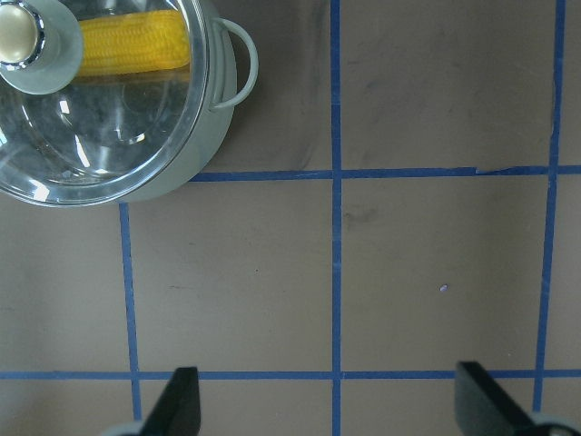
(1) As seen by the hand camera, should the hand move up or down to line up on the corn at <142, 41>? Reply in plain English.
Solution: Shift up.
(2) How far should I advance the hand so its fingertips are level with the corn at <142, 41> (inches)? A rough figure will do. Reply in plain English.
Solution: Around 9 inches to go.
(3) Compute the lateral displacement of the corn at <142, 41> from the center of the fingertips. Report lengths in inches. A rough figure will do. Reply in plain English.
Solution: From here, 6 inches left.
